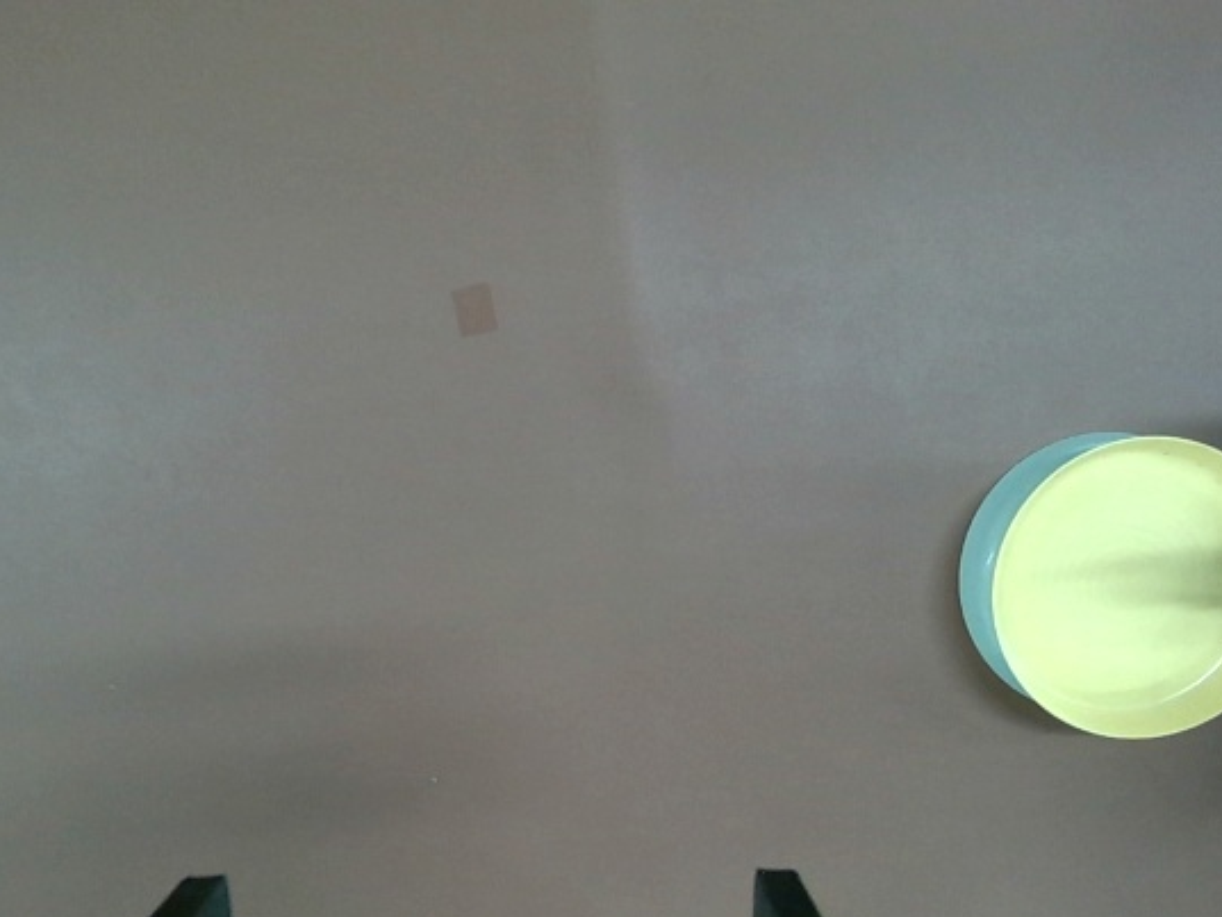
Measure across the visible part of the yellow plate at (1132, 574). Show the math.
True span ≈ 18.4 cm
Edges: (1132, 440), (1132, 736)
Span in the image = 736 - 440 = 296 px
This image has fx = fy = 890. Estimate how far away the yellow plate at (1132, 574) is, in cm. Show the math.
Distance from the camera = focal length · true span / span in the image = 890 · 18.4 / 296 = 55.3 cm
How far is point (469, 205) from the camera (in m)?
0.539
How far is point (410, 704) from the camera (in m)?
0.574
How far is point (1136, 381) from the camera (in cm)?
54.5
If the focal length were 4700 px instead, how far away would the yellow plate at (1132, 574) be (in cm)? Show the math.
Distance from the camera = focal length · true span / span in the image = 4700 · 18.4 / 296 = 292.2 cm
